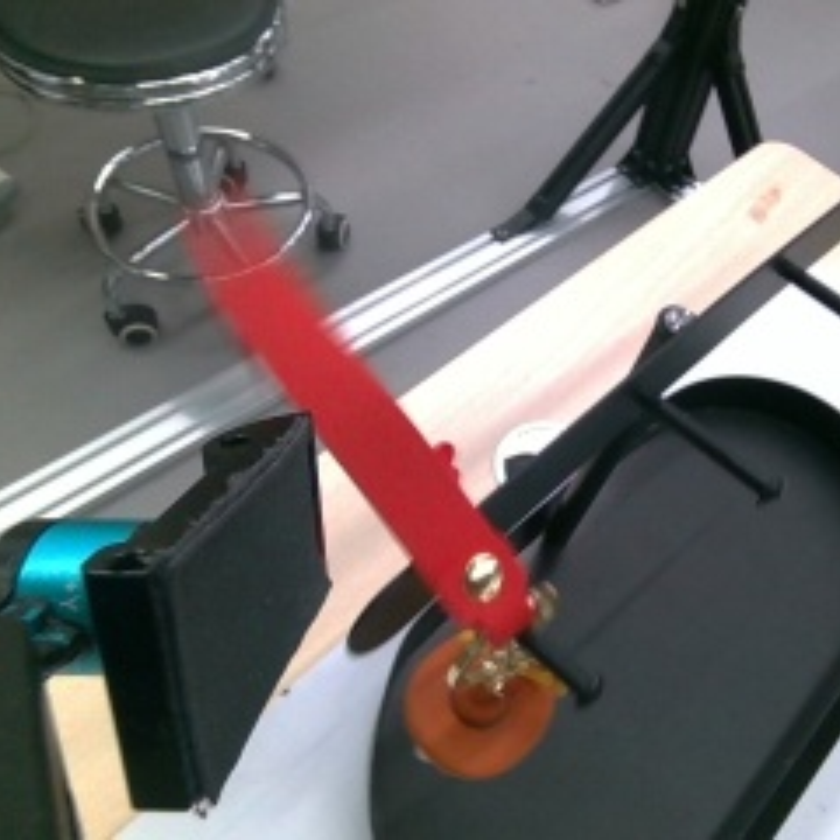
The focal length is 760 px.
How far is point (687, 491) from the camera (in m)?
0.383
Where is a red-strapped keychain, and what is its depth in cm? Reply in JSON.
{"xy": [481, 698], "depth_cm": 19.2}
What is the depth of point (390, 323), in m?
1.204
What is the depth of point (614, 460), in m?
0.374
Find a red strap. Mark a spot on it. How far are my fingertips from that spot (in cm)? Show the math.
Where the fingertips would meet: pixel (605, 462), depth ~ 11.2 cm
Red strap: pixel (393, 463), depth ~ 15.2 cm
Forward = object depth - fingertip depth = 15.2 - 11.2 = 4.0 cm
Right of the fingertips ~ -3.8 cm
Down from the fingertips ~ 0.3 cm
Distance = sqrt(forward**2 + right**2 + down**2) = sqrt(4.0**2 + (-3.8)**2 + 0.3**2) = 5.5 cm
